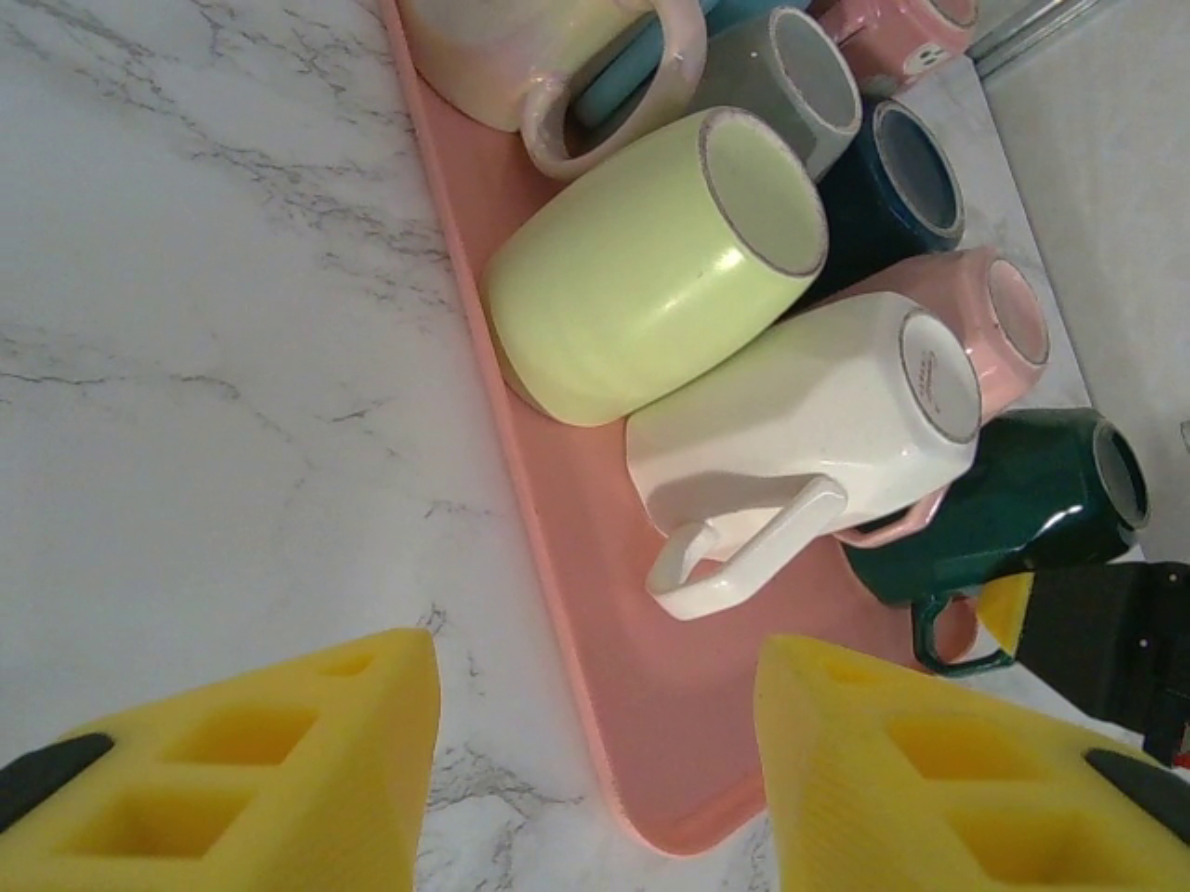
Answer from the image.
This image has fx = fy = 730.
(1) In pixel coordinates where y counts downward from the top row, which of the white mug at pixel <800, 437> or the lime mug at pixel <642, 279> has the larger y value?
Solution: The white mug.
(2) If you swept your eyes down from the top edge of the picture, which of the lime mug at pixel <642, 279> or the white mug at pixel <800, 437> would you come to first?
Solution: The lime mug.
